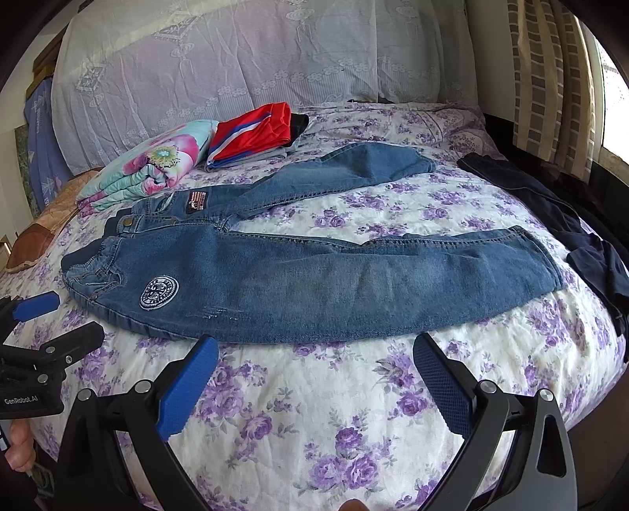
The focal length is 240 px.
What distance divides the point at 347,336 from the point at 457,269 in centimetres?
13.5

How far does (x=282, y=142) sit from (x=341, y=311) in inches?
21.36

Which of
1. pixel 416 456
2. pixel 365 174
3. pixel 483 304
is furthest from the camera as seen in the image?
pixel 365 174

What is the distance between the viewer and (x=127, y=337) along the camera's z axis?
19.1cm

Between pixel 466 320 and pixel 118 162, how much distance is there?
928mm

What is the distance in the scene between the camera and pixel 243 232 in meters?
0.318

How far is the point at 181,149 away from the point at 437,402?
0.711 meters

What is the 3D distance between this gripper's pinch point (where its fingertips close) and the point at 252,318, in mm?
84

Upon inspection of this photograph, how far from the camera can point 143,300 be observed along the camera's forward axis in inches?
8.59

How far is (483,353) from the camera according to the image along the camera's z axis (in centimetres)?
16.0

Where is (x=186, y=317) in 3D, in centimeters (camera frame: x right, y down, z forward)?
(-11.9, 4.5, 19.9)

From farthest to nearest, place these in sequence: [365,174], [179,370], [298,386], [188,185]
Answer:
[188,185] > [365,174] > [298,386] > [179,370]

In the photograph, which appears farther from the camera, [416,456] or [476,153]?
[476,153]

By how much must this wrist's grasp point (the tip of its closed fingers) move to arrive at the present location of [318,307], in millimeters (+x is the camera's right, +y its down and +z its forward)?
(1, -4, 73)

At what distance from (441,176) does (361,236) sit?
13.00 inches

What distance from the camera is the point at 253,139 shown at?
1.810 feet

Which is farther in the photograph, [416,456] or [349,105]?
[349,105]

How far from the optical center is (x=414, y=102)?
2.298 ft

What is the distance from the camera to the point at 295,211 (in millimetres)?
355

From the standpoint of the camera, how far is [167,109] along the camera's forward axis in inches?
26.49

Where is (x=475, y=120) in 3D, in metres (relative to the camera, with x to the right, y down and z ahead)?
(0.582, -0.541, 0.620)

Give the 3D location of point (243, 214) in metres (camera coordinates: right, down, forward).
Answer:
(-0.108, -0.081, 0.349)

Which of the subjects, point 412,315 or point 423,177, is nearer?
point 412,315

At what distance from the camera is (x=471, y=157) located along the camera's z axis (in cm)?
53.3

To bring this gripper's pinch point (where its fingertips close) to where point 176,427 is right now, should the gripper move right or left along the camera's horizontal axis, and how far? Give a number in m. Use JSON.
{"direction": "left", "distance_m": 0.049}

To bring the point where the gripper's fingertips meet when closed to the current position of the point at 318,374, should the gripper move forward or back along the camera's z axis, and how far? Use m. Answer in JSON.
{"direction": "forward", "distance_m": 0.032}

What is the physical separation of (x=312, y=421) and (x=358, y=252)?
0.174 m
